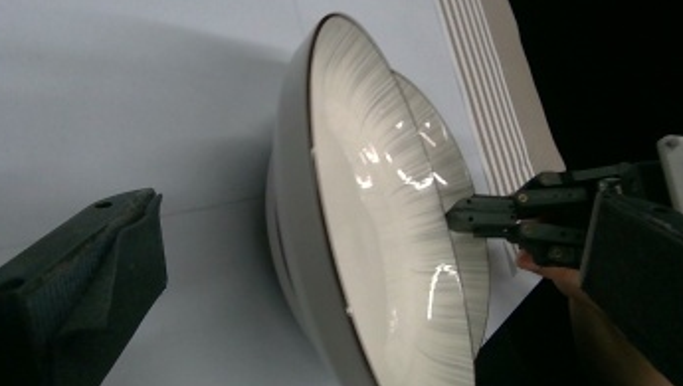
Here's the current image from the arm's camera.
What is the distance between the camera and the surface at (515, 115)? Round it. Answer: about 55 cm
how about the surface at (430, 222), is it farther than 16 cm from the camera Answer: yes
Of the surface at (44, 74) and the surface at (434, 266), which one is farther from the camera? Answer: the surface at (434, 266)
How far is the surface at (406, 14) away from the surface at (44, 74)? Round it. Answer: about 31 cm
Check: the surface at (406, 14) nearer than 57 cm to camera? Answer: yes
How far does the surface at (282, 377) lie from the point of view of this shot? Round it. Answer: about 19 cm
